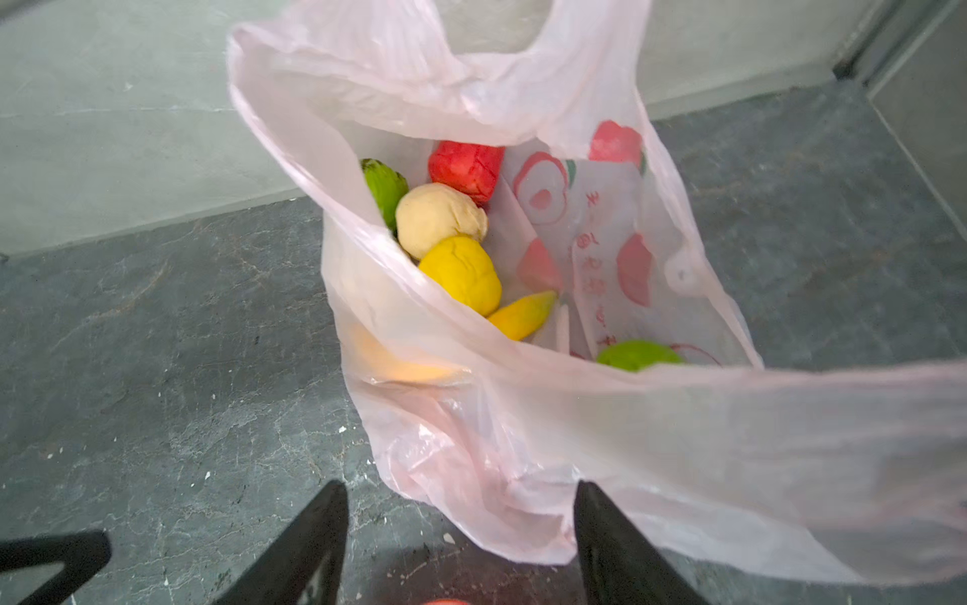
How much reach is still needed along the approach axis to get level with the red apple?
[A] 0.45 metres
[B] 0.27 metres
B

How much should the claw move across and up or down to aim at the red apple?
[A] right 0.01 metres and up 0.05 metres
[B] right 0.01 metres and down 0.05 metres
A

